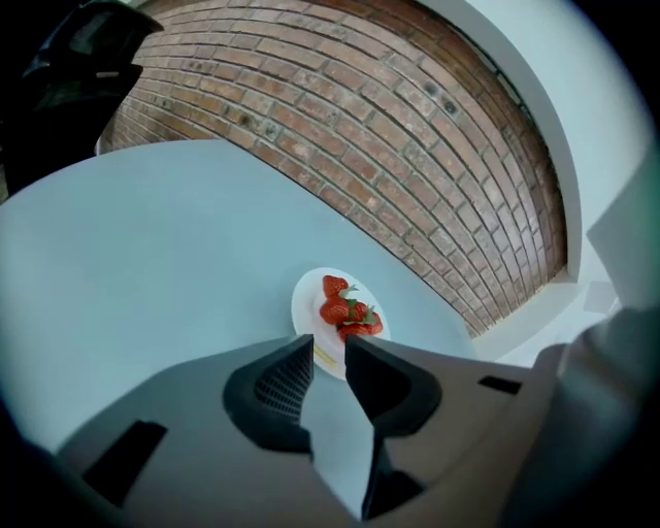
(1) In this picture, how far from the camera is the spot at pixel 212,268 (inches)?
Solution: 5.4
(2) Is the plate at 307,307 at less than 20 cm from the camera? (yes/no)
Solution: Yes
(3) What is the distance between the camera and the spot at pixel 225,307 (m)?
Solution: 0.124
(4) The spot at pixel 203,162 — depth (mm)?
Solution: 236
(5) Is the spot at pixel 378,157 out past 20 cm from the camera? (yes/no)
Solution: Yes
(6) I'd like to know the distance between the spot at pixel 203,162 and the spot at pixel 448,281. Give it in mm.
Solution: 823
